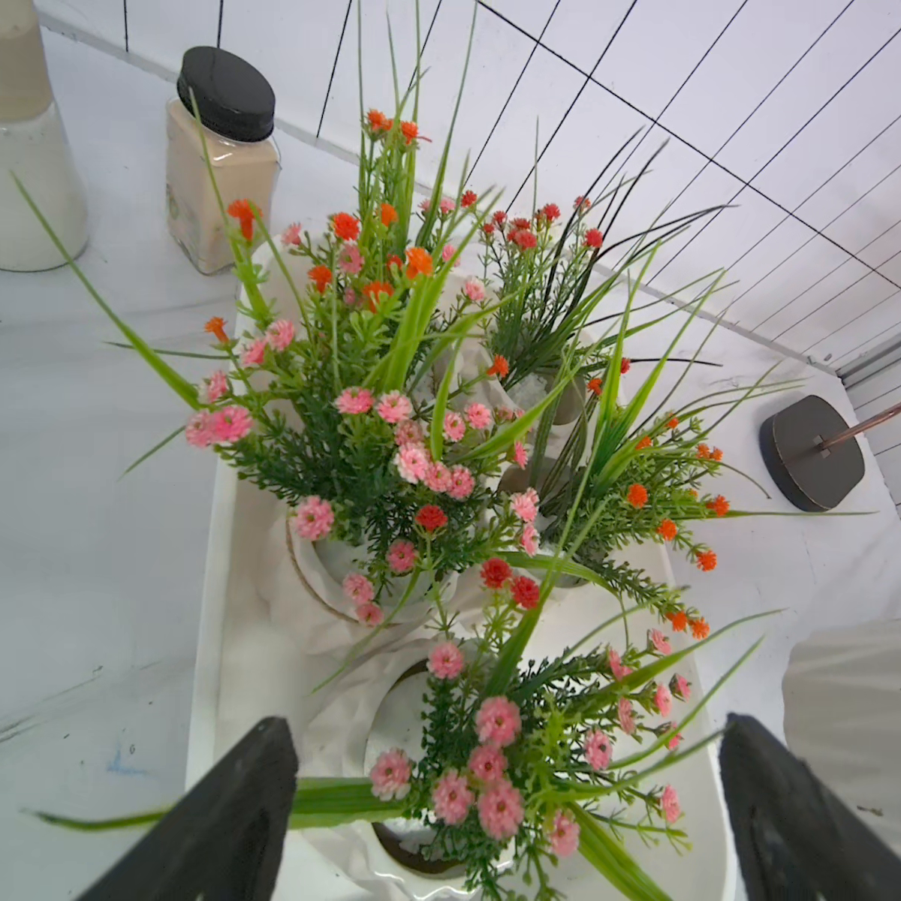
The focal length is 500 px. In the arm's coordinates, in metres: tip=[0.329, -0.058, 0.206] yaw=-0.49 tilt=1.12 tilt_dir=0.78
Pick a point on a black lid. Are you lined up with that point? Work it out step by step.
Black lid: at (219, 76)
Going straight down, the gripper lands at: (391, 752)
Gap right in the picture ≈ -0.108 m
Gap up in the picture ≈ 0.260 m
Picture right, in the arm's axes = (cos(yaw), sin(yaw)) = (cos(-0.49), sin(-0.49)) = (0.882, -0.471)
Picture up, in the arm's axes = (-sin(yaw), cos(yaw)) = (0.471, 0.882)
Move = gap right × picture right + gap up × picture up = -0.108 × (0.882, -0.471) + 0.260 × (0.471, 0.882) = (0.027, 0.280) m
Target = tip + move = (0.329, -0.058) + (0.027, 0.280) = (0.356, 0.222) m
Length of the move = √(0.027² + 0.280²) = 0.281 m
Lined up (within 0.02 m)? 0.281 ≥ 0.02, so no
